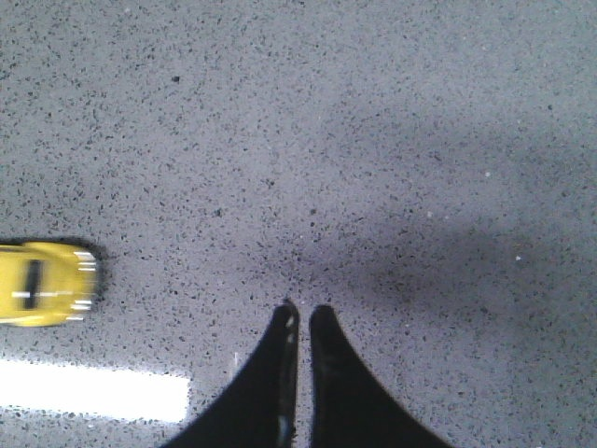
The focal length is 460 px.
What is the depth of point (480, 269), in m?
0.296
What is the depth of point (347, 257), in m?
0.290
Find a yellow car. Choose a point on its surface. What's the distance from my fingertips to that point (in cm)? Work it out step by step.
Where the fingertips would meet: pixel (304, 338), depth: about 11.7 cm
Yellow car: pixel (48, 279), depth: about 24.7 cm
Ahead = object depth - fingertip depth = 24.7 - 11.7 = 13.0 cm
Right of the fingertips: about -13.6 cm
Down from the fingertips: about 0.3 cm
Total distance = sqrt(ahead^2 + right^2 + down^2) = sqrt(13.0^2 + (-13.6)^2 + 0.3^2) = 18.8 cm
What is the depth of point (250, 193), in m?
0.291
